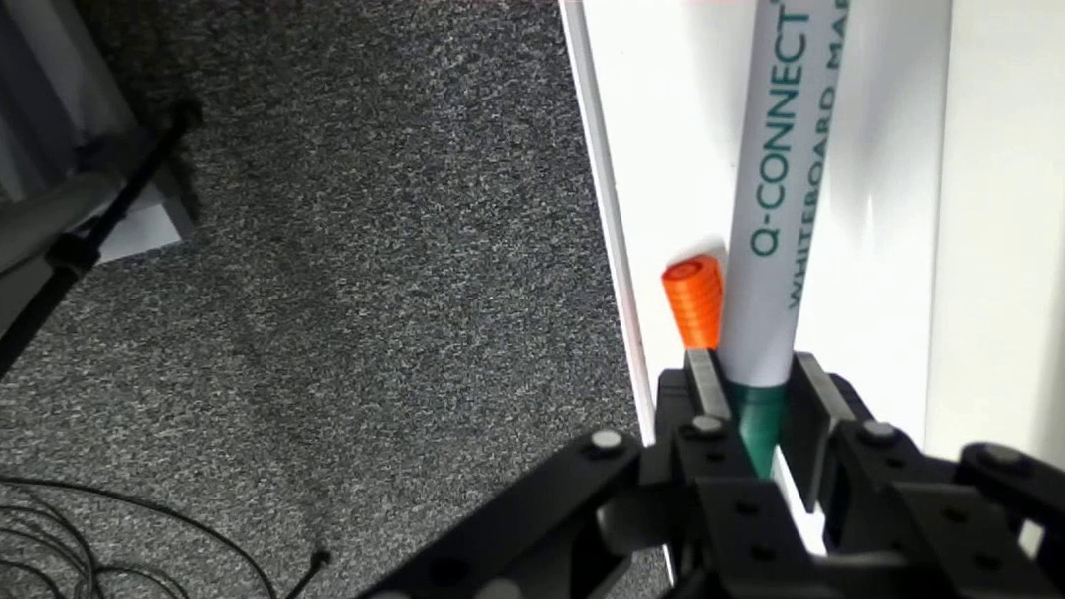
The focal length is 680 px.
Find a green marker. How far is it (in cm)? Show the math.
Position in the image: (776, 210)
Endpoints: (730, 229), (810, 239)
Apparent span = sqrt((810 - 730)^2 + (239 - 229)^2) = 81 px
Physical span ≈ 1.7 cm
Distance = focal length * physical span / apparent span = 680 * 1.7 / 81 = 14.3 cm
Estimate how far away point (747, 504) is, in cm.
9.9
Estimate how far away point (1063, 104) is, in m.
0.441
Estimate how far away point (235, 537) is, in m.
1.042
